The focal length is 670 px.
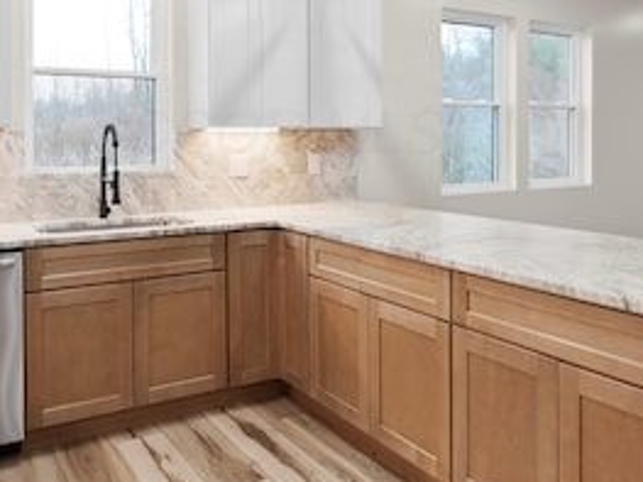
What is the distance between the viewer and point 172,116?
11.8 feet

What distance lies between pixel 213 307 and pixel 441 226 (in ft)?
3.65

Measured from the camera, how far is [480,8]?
15.8 feet

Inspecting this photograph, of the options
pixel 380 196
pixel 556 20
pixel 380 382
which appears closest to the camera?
pixel 380 382

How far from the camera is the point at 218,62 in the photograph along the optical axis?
3.42 metres

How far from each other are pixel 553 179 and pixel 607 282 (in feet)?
13.0

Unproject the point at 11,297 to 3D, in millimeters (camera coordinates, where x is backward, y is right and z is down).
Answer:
(-2673, -1236, 209)

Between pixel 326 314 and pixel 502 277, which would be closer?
pixel 502 277

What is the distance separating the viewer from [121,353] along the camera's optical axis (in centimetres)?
299

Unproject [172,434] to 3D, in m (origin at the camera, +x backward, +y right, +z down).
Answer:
(-3.10, -0.66, 0.82)

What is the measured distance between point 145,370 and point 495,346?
160 centimetres

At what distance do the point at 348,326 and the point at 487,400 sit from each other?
785 mm

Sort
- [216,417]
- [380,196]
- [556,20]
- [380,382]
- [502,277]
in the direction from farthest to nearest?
[556,20] → [380,196] → [216,417] → [380,382] → [502,277]

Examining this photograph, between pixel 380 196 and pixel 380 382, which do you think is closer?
pixel 380 382

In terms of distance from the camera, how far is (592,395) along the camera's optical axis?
1893mm

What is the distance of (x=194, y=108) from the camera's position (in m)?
3.56

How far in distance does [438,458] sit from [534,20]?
3.90 m

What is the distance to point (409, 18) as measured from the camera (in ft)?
14.6

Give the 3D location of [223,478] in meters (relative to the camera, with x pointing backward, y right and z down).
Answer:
(-2.73, -0.38, 0.88)

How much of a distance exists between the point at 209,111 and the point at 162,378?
132cm

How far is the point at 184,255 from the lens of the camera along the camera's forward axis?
10.2 feet

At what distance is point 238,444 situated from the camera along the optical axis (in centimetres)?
301
